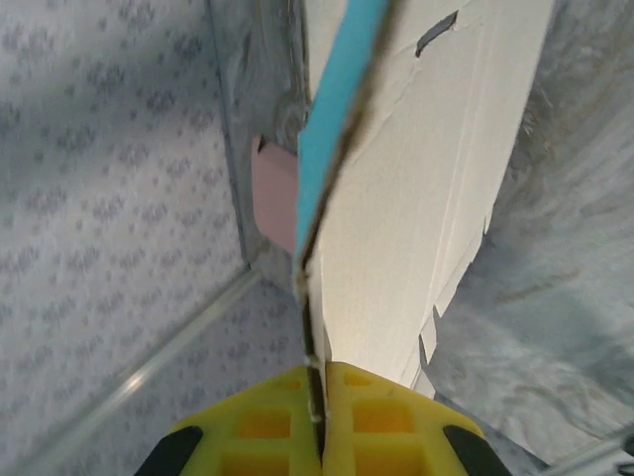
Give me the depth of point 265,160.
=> 62.1 centimetres
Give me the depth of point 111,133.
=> 51.9 centimetres
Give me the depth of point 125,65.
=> 49.1 centimetres
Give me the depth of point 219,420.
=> 6.7 centimetres
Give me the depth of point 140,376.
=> 78.4 centimetres
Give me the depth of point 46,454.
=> 68.1 centimetres
